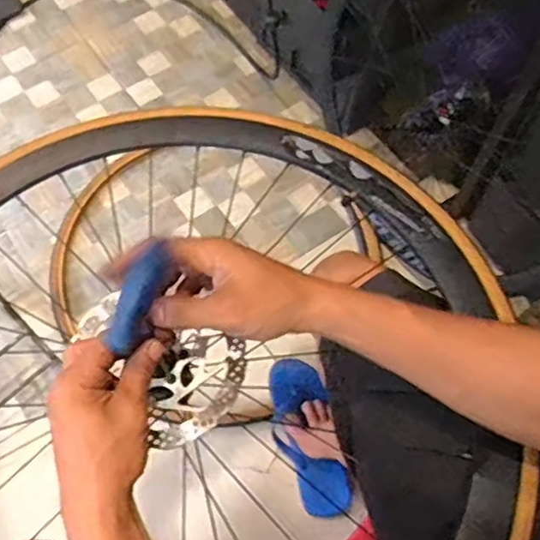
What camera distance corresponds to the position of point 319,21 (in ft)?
4.162

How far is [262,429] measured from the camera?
110.9 centimetres

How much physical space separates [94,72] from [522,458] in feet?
4.295

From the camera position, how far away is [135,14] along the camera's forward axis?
1.575 meters

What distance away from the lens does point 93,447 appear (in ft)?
1.371

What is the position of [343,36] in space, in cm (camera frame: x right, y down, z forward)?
(14.3, -46.2, 126.2)

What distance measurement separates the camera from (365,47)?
4.126 ft

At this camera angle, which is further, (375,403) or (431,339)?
(375,403)

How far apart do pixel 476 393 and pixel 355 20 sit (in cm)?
93.8

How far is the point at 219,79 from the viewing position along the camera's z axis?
1523 millimetres

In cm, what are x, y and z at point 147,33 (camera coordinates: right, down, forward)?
(-30.5, -59.0, 155.6)

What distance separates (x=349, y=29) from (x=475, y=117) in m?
0.338

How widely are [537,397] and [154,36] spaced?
4.521ft

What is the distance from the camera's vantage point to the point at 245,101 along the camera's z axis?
1.518 m

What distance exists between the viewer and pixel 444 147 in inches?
42.45

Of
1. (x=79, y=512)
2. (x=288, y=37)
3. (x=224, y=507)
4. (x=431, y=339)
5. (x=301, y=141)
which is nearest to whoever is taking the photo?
(x=79, y=512)

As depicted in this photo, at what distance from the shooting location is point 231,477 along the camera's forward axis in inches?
41.70

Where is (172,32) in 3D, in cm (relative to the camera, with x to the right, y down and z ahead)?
(-24.4, -59.3, 156.4)

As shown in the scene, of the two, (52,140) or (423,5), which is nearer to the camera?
(52,140)

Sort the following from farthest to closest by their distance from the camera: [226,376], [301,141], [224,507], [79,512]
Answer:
1. [224,507]
2. [301,141]
3. [226,376]
4. [79,512]

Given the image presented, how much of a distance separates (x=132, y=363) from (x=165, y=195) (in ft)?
2.832

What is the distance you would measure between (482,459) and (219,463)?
0.601 m

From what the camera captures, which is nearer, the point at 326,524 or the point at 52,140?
the point at 52,140
